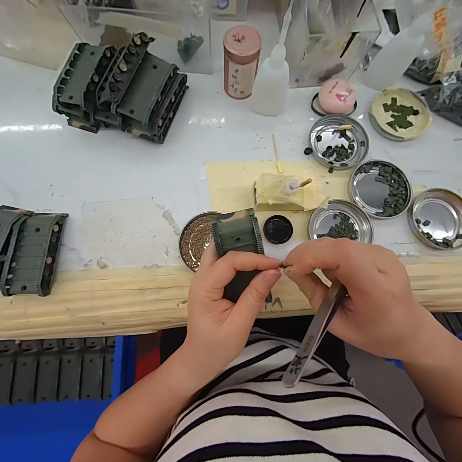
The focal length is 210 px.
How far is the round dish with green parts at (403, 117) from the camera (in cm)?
29.8
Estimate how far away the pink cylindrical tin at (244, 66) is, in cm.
26.9
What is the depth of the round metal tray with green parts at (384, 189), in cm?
27.7
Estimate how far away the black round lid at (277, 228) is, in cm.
26.5
